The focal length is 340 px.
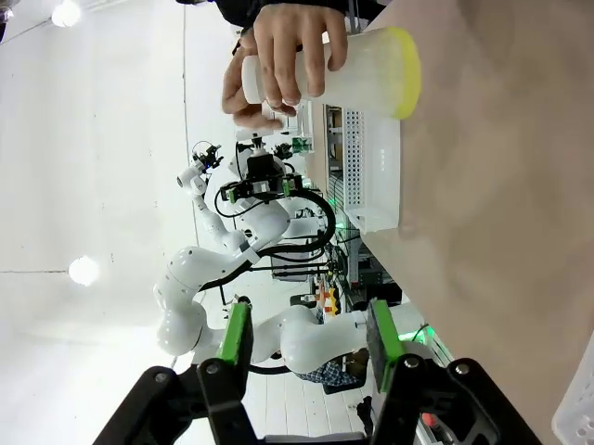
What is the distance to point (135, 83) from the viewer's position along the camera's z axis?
3.649 metres

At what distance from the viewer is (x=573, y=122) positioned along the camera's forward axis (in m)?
0.204

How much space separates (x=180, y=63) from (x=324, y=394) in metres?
4.077

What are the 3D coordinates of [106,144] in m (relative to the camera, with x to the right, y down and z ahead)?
(-2.486, -1.081, 3.762)

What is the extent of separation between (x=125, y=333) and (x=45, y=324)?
137.8cm

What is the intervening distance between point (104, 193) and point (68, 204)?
0.594m

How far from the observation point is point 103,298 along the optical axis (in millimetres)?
4212

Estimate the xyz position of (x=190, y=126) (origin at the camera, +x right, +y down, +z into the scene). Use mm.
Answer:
(-1356, -1273, 3949)

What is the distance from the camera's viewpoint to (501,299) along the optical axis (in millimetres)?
330

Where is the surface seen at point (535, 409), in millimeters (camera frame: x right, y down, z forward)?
(243, 187, 247)

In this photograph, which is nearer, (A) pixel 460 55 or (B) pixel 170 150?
(A) pixel 460 55

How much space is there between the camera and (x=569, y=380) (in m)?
0.207

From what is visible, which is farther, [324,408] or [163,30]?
[163,30]

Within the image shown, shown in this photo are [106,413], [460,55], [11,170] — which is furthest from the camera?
[11,170]

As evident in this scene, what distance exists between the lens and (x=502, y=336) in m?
0.324

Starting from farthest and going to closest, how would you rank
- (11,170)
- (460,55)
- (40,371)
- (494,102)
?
(11,170)
(40,371)
(460,55)
(494,102)

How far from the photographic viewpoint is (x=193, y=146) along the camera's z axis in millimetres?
4020

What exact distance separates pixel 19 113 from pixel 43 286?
249.9cm

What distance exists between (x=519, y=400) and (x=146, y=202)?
14.537 ft

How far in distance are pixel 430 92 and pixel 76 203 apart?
4.650m

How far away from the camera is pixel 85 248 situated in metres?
4.005

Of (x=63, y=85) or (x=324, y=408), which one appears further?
(x=63, y=85)

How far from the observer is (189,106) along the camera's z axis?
387.3cm
